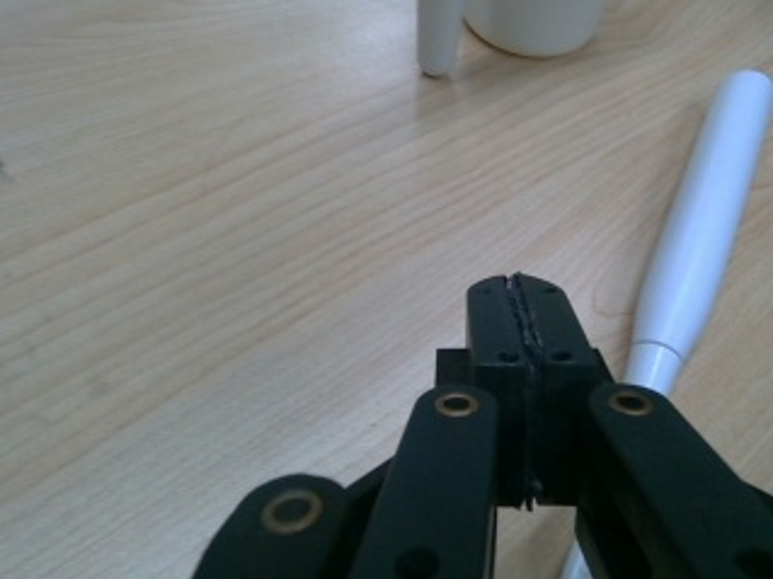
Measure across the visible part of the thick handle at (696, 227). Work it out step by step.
Physical size ≈ 2.3 cm
Opposite edges: (666, 218), (733, 240)
Size in the image = √((733 - 666)² + (240 - 218)²) = 71 px
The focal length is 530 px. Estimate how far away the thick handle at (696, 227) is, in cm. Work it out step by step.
Depth = focal length × physical size / size in the image = 530 × 2.3 / 71 = 17.2 cm
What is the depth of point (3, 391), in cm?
14.7
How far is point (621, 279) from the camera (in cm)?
19.1
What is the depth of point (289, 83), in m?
0.223
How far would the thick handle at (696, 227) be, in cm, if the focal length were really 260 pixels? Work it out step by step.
Depth = focal length × physical size / size in the image = 260 × 2.3 / 71 = 8.4 cm
